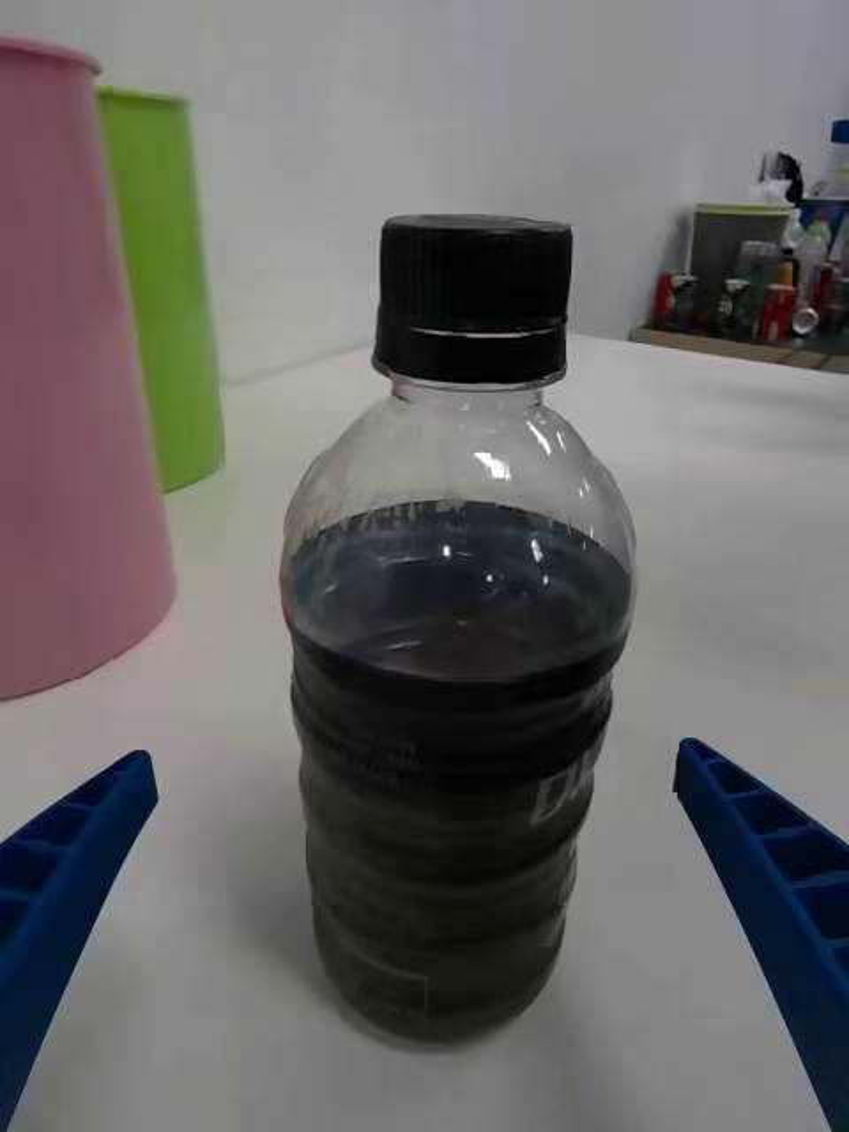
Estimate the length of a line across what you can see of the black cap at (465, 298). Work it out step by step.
Physical size ≈ 2.8 cm
Edges: (381, 293), (566, 305)
Size in the image = √((566 − 381)² + (305 − 293)²) = 185 px
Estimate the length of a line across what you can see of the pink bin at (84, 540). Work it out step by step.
Physical size ≈ 23.0 cm
Edges: (87, 59), (87, 671)
Size in the image = 671 − 59 = 612 px
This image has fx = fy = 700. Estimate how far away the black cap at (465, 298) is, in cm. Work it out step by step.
Depth = focal length × physical size / size in the image = 700 × 2.8 / 185 = 10.6 cm
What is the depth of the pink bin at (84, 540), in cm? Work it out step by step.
Depth = focal length × physical size / size in the image = 700 × 23.0 / 612 = 26.3 cm
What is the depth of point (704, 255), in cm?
151.6
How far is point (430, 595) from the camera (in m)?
0.109
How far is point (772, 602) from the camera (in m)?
0.349
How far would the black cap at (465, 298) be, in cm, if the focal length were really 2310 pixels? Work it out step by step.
Depth = focal length × physical size / size in the image = 2310 × 2.8 / 185 = 35.0 cm
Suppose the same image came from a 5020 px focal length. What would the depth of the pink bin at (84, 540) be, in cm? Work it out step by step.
Depth = focal length × physical size / size in the image = 5020 × 23.0 / 612 = 188.7 cm
